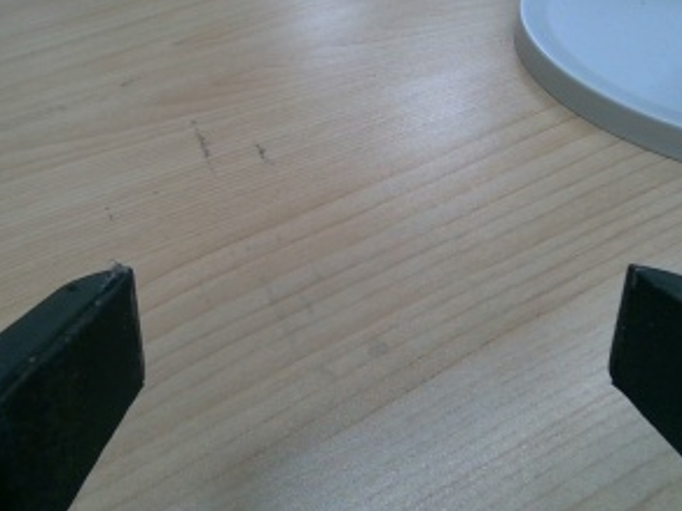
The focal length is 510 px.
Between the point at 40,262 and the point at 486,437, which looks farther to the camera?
the point at 40,262

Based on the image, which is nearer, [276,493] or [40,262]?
[276,493]

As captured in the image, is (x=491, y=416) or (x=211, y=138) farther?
(x=211, y=138)

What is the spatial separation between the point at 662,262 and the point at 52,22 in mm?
351

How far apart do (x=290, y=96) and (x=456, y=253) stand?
0.378 feet

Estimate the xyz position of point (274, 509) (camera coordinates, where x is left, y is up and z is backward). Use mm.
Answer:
(16, -60, -118)

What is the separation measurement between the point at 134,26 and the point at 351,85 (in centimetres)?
15.3

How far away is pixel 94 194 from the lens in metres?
0.20

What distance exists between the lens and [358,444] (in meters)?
0.13

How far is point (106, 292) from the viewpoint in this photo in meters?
0.08

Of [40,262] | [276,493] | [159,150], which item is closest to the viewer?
[276,493]

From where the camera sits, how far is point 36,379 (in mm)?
62

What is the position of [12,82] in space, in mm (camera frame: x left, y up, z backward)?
(177, 93, -264)

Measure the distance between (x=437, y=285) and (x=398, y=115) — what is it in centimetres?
9.0

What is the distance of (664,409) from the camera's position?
0.08 meters

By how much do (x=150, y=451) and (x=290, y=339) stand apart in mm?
47

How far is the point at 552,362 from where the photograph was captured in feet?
0.45

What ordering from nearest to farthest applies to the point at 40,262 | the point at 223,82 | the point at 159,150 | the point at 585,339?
the point at 585,339, the point at 40,262, the point at 159,150, the point at 223,82

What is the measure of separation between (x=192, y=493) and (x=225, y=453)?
0.46 inches

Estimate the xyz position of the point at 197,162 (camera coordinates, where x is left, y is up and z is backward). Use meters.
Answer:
(0.059, 0.038, -0.206)

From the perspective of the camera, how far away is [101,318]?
3.02 inches

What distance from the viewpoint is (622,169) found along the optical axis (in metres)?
0.18

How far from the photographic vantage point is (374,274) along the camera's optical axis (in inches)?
6.33
